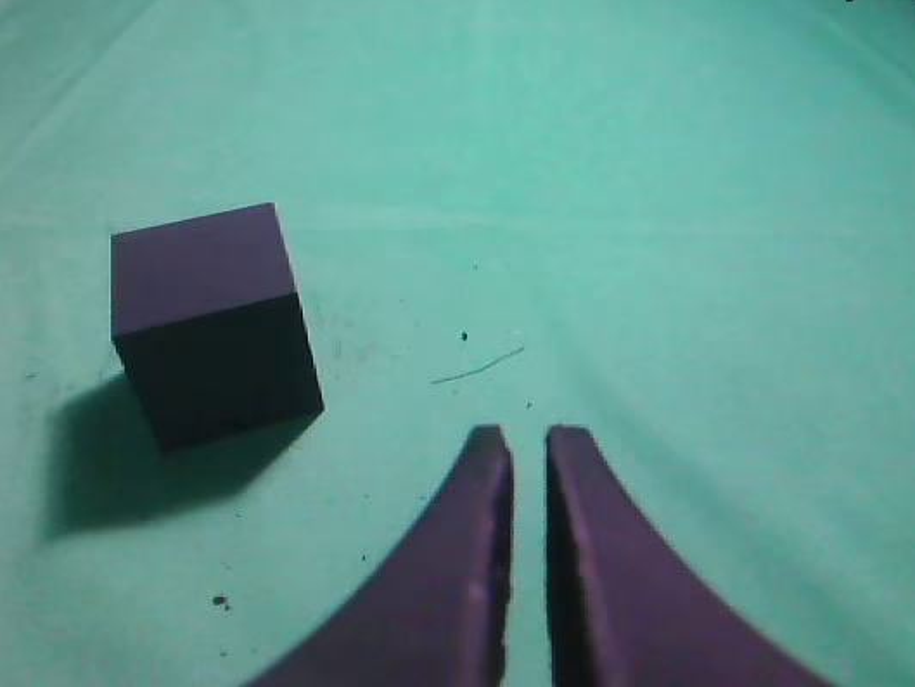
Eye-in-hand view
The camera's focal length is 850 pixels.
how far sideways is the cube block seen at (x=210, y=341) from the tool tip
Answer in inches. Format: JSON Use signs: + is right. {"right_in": -4}
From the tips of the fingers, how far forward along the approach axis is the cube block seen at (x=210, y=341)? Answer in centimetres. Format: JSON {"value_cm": 13}
